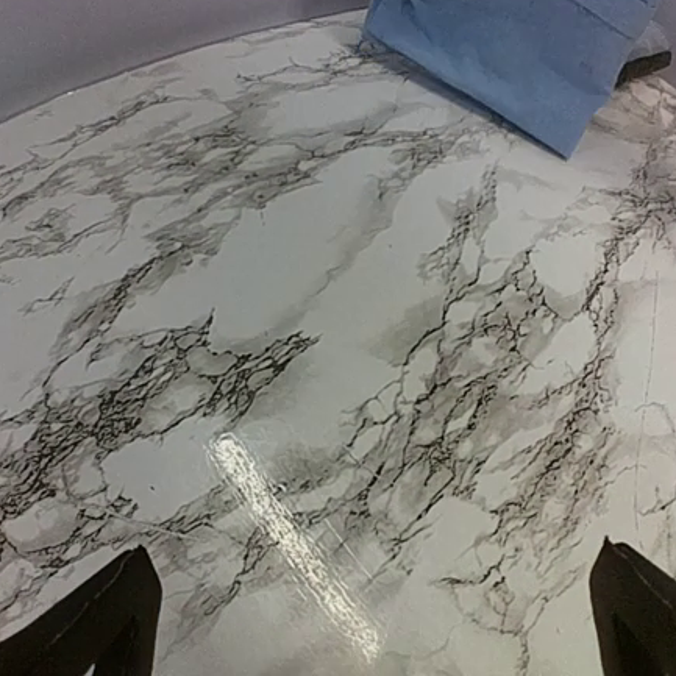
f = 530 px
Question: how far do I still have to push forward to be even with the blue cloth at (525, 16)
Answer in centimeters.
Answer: 34.3

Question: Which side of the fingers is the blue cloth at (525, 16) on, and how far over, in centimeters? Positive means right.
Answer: 11.5

